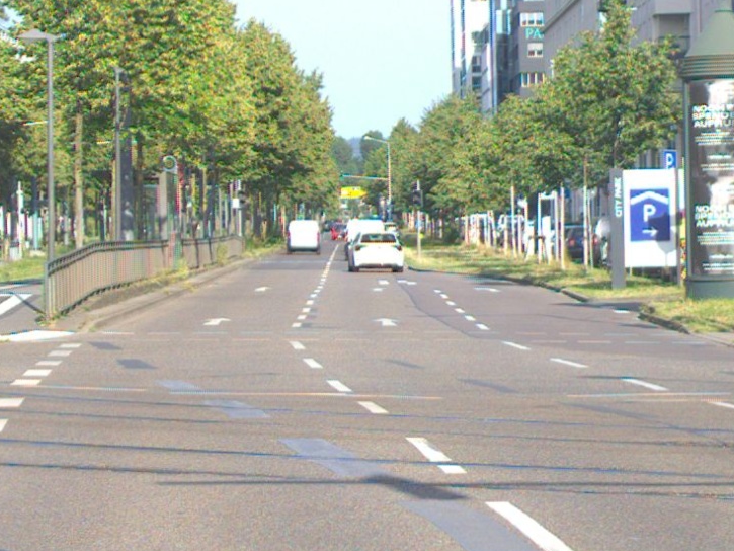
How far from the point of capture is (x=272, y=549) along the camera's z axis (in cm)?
1556

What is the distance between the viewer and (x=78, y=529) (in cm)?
1656

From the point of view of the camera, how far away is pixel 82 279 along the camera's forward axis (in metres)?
53.8

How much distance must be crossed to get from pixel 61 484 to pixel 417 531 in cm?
387

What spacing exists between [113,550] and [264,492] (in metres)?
3.24

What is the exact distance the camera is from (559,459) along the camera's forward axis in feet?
70.0

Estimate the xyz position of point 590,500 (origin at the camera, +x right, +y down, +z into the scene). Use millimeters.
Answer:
(1153, 1152, 17857)

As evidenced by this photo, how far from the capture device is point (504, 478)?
1959cm

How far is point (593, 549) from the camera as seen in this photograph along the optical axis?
15.5 meters

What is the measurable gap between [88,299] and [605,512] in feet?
123

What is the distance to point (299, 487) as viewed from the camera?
746 inches

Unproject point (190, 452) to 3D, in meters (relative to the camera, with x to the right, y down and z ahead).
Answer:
(-1.13, 1.13, 22.21)

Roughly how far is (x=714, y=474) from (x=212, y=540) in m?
5.05

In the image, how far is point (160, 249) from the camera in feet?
240

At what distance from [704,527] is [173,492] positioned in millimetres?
3439

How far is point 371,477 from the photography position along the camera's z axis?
19872 mm

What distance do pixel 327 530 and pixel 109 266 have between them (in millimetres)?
42853

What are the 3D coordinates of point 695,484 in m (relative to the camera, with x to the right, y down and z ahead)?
(1.82, 1.16, 19.31)
